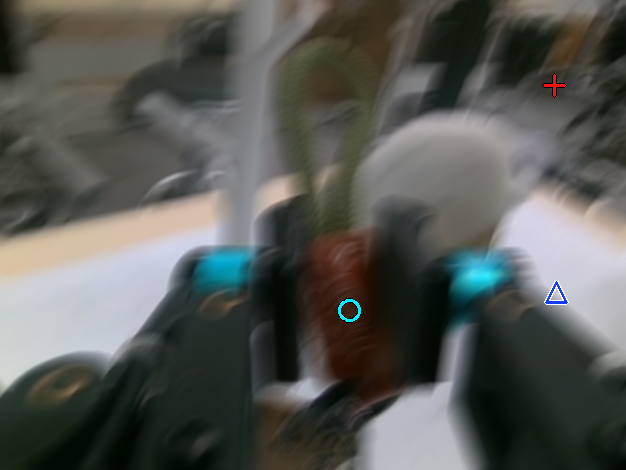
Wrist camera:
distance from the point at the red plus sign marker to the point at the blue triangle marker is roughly 422.6 cm
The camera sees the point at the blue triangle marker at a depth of 40.9 cm.
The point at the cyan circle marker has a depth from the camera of 10.2 cm.
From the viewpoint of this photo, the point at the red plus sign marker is 387.7 cm away.
